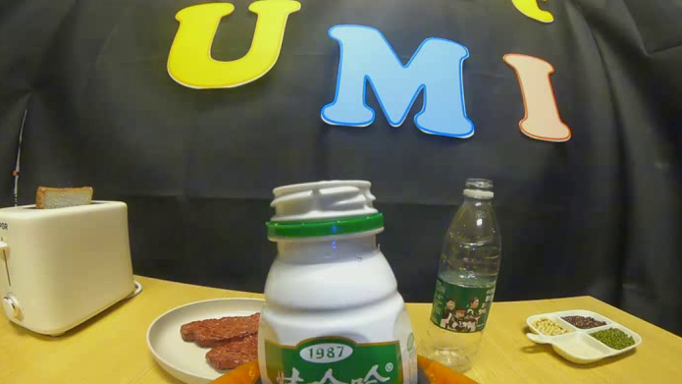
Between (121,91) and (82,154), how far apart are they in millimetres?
191

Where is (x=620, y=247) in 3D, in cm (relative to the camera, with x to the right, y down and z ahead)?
(74.6, 13.6, 60.5)

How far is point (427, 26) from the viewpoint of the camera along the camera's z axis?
2.297 ft

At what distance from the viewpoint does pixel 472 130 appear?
68.2cm

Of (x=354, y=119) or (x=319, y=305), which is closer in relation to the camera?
(x=319, y=305)

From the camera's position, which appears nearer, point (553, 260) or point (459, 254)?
point (459, 254)

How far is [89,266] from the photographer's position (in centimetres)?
26.7

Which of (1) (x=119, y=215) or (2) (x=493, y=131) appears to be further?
(2) (x=493, y=131)

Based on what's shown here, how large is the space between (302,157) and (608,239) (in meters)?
0.807

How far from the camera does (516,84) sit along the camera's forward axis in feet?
2.298

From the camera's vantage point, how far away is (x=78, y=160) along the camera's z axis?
22.67 inches

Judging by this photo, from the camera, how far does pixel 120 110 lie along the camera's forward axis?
60.0 centimetres

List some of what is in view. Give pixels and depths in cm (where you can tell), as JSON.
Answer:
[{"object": "wooden table", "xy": [35, 377]}, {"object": "white juice bottle", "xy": [339, 357], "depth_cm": 8.3}, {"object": "cream toaster", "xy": [60, 264]}, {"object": "clear water bottle", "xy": [465, 279]}]

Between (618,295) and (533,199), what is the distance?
41.5cm

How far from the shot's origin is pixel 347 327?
85mm

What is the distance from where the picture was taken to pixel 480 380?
222 mm

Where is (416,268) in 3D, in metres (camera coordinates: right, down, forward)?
(0.160, 0.183, 0.648)

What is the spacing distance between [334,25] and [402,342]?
2.576 feet
